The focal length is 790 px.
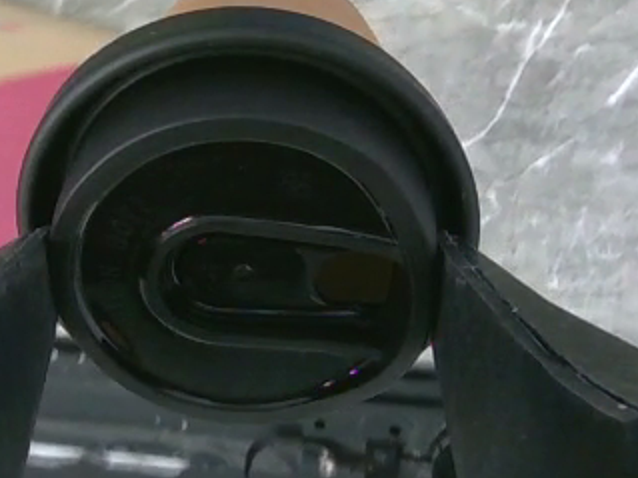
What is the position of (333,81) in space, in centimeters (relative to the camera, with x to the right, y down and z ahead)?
(0.2, -2.7, 13.2)

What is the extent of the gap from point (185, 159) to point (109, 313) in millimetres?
36

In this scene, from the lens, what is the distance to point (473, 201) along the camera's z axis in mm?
147

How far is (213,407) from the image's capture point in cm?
15.8

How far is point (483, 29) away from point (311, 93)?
264 millimetres

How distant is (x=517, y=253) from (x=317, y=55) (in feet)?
0.960

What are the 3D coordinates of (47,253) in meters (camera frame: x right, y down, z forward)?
(-0.049, 0.003, 0.139)

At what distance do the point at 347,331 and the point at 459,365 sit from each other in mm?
27

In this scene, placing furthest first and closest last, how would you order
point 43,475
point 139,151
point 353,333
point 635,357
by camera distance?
point 43,475, point 353,333, point 139,151, point 635,357

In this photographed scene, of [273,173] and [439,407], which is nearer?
[273,173]

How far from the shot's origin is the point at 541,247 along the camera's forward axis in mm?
399

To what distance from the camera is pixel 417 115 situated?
5.37 inches

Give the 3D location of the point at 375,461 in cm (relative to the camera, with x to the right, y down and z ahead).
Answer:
(3.0, 11.9, 44.3)

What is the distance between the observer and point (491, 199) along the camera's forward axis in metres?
0.395

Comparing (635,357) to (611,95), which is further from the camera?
(611,95)

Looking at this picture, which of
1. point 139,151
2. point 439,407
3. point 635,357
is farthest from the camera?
point 439,407

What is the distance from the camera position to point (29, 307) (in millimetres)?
128

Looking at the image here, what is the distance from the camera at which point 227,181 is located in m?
0.132

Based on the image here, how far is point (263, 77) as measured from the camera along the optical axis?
0.128 metres

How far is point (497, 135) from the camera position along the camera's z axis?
38.4 centimetres

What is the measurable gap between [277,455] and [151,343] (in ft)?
1.059

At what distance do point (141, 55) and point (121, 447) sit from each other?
15.13 inches
